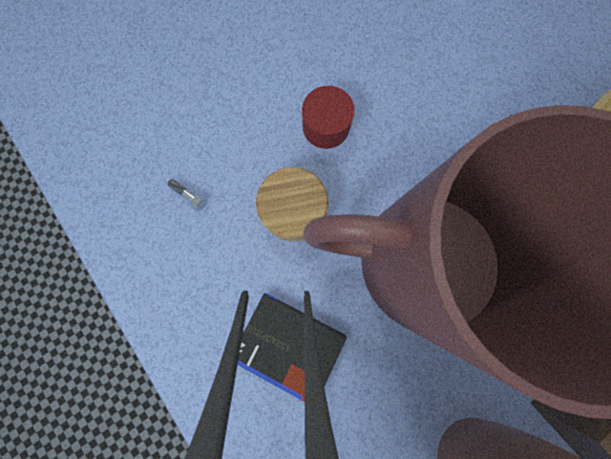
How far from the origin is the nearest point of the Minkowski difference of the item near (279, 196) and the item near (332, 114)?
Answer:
25 mm
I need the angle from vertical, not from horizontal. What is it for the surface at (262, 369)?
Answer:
90°
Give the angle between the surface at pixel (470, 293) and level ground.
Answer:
0°
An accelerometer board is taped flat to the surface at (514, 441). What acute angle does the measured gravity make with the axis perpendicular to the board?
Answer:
81°
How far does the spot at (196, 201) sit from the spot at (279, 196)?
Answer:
55 mm
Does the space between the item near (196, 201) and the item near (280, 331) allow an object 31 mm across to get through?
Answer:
Yes
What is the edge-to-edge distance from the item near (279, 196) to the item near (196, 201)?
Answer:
35 mm
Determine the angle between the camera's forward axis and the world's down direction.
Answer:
9°
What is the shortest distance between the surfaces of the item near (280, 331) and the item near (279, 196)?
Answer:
34 mm
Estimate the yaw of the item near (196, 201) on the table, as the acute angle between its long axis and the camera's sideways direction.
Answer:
35°
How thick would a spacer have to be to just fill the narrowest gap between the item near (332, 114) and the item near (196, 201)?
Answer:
77 mm
